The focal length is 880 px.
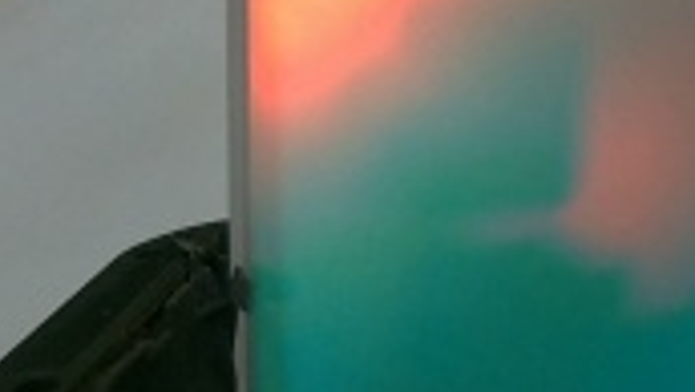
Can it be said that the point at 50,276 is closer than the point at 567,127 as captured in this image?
No

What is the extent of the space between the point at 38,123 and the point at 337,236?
10.63 inches

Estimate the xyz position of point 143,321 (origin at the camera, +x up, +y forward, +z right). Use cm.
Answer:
(-1.1, 8.0, -1.7)

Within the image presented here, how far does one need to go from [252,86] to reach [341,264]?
0.066 feet

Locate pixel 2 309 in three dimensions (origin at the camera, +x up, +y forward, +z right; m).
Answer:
(-0.034, 0.280, -0.101)

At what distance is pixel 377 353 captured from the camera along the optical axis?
93 mm

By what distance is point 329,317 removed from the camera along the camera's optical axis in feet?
0.31

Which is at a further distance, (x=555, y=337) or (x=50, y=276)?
(x=50, y=276)

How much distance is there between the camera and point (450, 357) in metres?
0.09

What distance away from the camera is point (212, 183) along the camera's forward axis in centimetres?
29.2

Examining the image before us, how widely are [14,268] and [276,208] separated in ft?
0.72

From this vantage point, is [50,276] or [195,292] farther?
[50,276]

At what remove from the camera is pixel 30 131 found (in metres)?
0.34

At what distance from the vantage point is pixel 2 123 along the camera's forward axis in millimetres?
344

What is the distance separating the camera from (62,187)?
0.31 m

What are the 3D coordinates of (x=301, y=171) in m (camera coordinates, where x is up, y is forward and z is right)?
(0.002, 0.093, -0.004)

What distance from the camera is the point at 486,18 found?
8.7 cm

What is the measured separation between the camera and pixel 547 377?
0.09 metres

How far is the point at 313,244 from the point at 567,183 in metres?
0.03

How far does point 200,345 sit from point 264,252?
1.3cm
